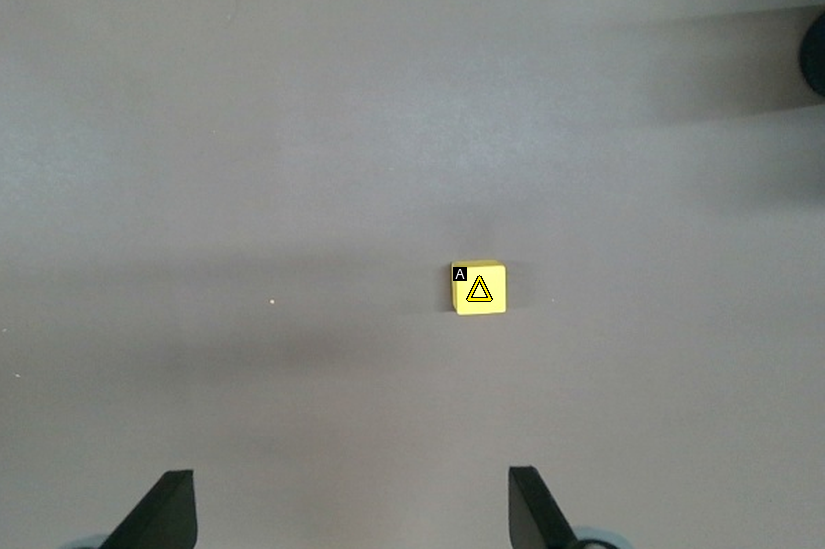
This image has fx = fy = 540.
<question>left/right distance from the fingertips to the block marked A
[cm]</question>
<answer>Best guess: 10.7cm right.</answer>
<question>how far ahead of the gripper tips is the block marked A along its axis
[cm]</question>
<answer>Around 37.7cm to go.</answer>
